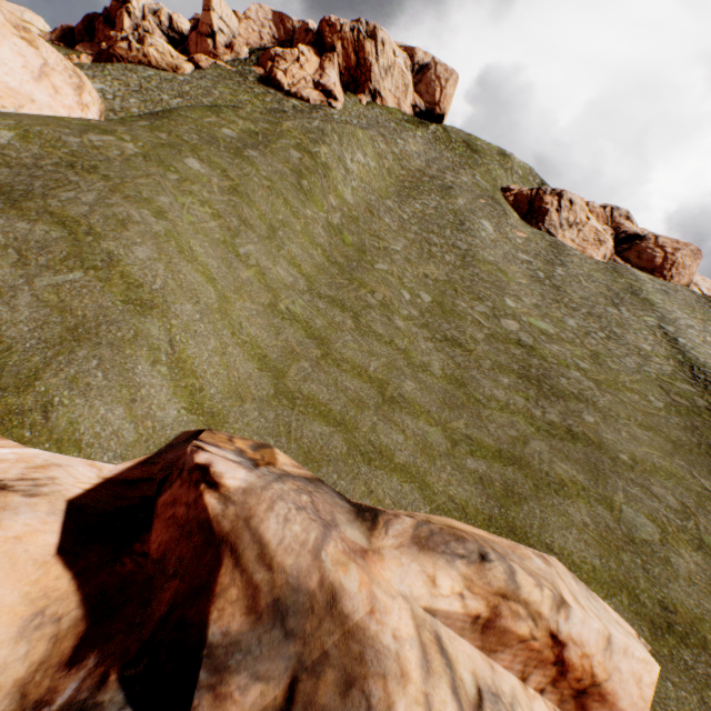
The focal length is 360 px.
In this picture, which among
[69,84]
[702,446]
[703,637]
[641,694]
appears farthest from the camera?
[69,84]

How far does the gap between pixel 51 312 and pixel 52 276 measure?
1.29 metres

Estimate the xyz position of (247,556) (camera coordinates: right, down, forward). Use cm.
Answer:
(-159, 294, 521)

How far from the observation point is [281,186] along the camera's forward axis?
22.1 m

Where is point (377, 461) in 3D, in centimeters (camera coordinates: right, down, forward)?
(69, 337, 1128)

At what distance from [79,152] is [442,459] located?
19.3 m

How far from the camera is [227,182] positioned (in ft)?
61.3

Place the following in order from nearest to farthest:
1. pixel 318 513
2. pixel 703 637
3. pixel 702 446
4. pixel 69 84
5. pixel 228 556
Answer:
pixel 228 556 < pixel 318 513 < pixel 703 637 < pixel 702 446 < pixel 69 84

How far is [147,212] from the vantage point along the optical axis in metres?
13.0

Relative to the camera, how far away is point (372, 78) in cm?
5756

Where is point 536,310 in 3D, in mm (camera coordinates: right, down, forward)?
(12854, -3204, 25312)

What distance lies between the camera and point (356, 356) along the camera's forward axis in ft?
50.7

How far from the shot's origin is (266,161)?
76.4 feet

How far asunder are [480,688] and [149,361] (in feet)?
32.4

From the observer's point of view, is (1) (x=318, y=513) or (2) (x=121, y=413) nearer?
(1) (x=318, y=513)

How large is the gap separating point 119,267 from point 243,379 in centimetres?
488

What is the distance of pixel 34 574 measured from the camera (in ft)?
18.6

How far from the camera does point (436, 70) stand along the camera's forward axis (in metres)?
63.0

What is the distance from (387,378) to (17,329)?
1156 centimetres

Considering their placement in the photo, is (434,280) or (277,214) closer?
(277,214)

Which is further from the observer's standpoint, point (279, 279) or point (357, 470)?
point (279, 279)

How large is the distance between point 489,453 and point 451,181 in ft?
136

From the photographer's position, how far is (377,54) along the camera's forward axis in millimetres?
57281
